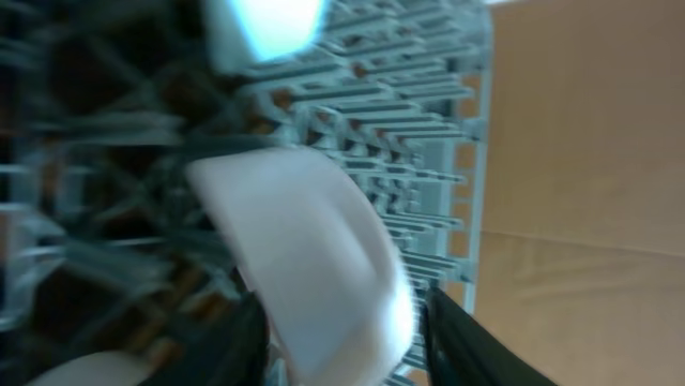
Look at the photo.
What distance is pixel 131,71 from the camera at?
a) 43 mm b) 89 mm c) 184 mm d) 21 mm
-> c
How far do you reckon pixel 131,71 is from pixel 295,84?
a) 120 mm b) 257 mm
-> a
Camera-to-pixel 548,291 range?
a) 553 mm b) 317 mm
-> a
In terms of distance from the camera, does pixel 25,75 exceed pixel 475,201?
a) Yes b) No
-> b
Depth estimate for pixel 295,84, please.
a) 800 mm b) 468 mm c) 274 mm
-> c
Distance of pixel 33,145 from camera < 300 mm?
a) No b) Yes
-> b
